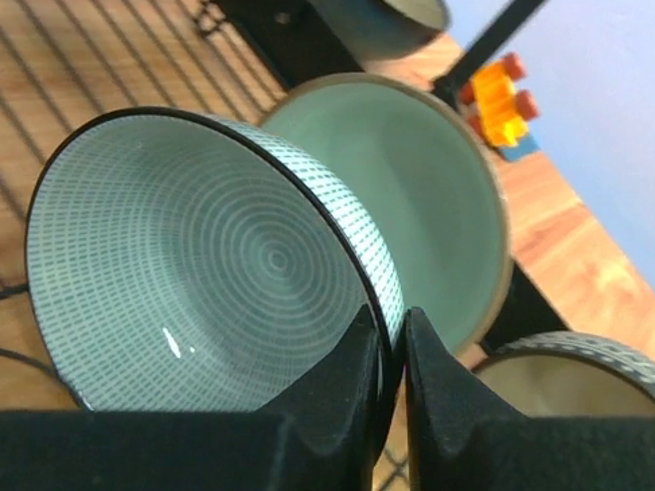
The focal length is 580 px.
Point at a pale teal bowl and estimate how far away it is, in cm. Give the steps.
Pixel: (374, 127)
Endpoints: (324, 77), (503, 296)
Span in the image = sqrt((503 - 324)**2 + (296 - 77)**2) = 283 px
Physical span ~ 10.5 cm
Distance = focal length * physical span / span in the image = 580 * 10.5 / 283 = 21.5 cm
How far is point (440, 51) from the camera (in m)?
0.608
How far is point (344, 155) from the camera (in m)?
0.233
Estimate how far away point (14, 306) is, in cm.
19.5
